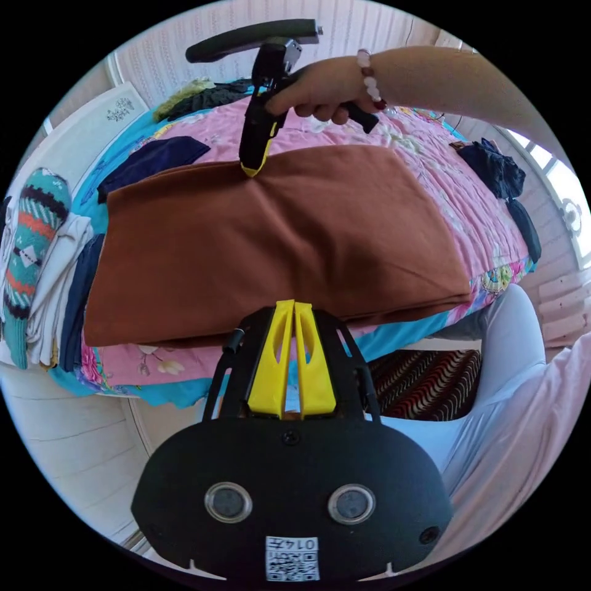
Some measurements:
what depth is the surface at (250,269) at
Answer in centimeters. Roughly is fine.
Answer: 18 cm
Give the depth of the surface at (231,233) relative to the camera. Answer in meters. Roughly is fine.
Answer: 0.18 m
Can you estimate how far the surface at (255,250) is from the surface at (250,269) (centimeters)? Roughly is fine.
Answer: 2 cm
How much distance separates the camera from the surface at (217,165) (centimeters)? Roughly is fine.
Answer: 18 cm
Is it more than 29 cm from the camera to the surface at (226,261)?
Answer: no
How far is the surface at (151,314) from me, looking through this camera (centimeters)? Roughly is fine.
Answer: 16 cm
